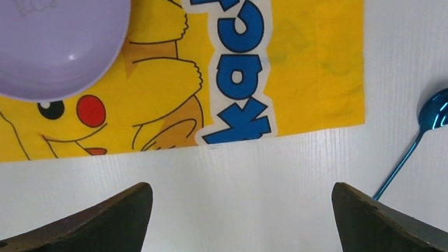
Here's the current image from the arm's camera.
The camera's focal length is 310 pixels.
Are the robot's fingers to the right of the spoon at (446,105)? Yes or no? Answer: No
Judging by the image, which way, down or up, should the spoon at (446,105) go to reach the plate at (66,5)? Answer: Up
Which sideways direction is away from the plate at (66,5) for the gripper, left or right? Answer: Right
